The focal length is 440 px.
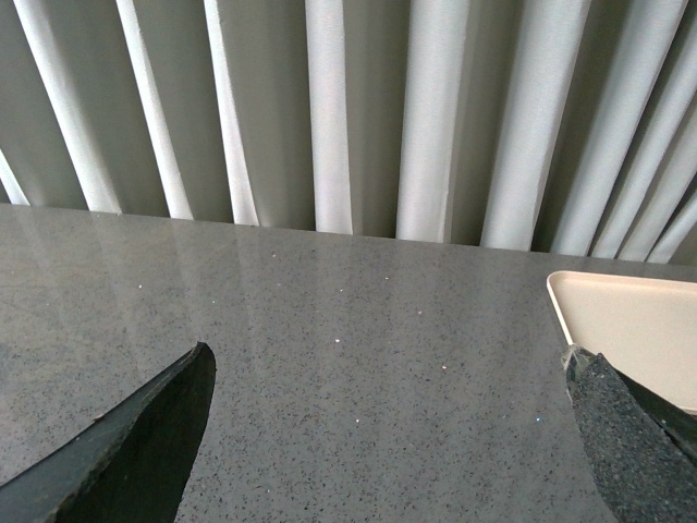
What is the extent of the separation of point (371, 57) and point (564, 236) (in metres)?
0.38

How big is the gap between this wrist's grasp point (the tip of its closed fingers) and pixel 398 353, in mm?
364

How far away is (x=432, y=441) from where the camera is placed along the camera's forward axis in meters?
0.36

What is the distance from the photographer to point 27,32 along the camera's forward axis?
1.911 ft

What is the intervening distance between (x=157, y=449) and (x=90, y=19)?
728mm

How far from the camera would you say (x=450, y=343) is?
18.53 inches

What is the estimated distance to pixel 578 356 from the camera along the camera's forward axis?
0.311 ft

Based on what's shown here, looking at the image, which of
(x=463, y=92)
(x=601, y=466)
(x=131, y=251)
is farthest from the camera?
(x=131, y=251)

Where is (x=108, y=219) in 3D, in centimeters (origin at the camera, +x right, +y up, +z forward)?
(-41.5, 8.3, 74.8)

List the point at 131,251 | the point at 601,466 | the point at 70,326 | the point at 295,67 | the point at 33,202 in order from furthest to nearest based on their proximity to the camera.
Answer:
the point at 33,202, the point at 131,251, the point at 295,67, the point at 70,326, the point at 601,466

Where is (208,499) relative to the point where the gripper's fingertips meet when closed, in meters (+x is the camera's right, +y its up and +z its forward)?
(-0.112, -0.151, 0.219)

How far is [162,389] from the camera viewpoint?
80 millimetres

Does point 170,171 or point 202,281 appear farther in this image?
point 170,171

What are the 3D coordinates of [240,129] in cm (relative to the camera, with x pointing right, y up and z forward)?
(-14.9, 19.1, 59.9)

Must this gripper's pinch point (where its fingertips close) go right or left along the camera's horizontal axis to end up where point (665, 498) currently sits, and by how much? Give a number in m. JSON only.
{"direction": "right", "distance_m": 0.044}

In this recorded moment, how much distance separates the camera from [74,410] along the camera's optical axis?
39.2cm

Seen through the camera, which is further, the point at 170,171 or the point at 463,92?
the point at 170,171

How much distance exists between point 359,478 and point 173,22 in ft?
1.93

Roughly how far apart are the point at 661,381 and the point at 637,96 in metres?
0.32

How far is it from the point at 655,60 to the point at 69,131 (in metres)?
0.80

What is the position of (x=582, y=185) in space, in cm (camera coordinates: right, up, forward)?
(32.0, 11.2, 58.9)

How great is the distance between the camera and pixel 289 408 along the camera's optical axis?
0.40 meters

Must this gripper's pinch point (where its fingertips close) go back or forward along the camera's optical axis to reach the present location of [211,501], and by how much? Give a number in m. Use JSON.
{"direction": "forward", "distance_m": 0.218}

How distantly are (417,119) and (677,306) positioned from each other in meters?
0.40

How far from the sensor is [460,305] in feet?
1.74

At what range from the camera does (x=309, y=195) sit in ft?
2.31
